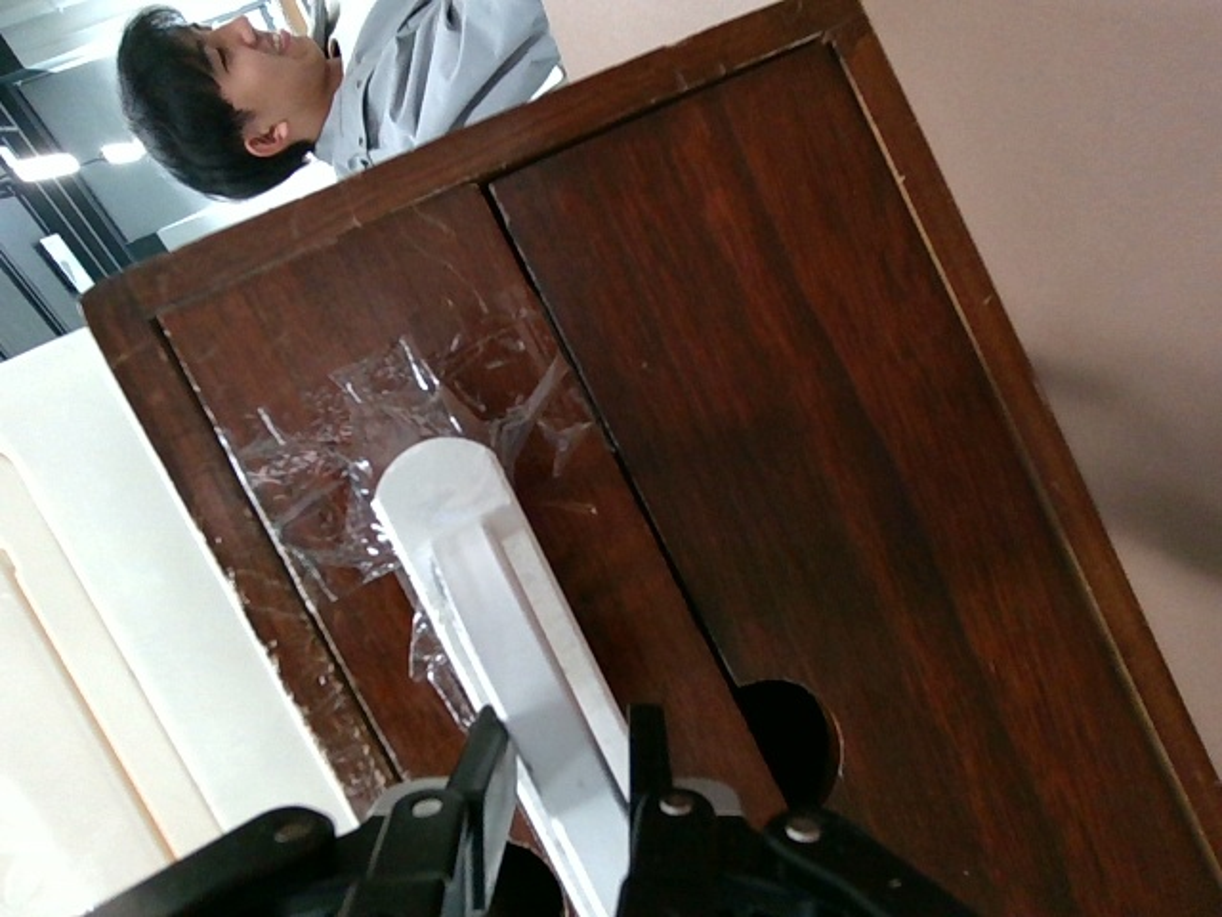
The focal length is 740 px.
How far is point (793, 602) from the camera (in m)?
0.209
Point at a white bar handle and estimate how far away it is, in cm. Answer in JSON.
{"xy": [499, 612], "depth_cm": 15.6}
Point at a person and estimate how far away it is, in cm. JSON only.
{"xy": [325, 86], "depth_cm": 105.1}
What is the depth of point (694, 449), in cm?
20.1
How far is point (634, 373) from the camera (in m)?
0.198
